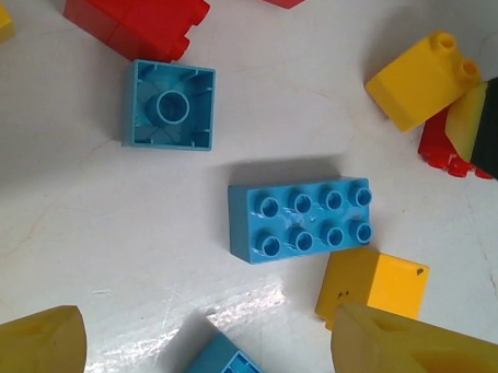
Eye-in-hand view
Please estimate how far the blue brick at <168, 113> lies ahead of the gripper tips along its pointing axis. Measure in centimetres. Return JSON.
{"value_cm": 9.1}
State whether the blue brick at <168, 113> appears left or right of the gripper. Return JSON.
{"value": "left"}
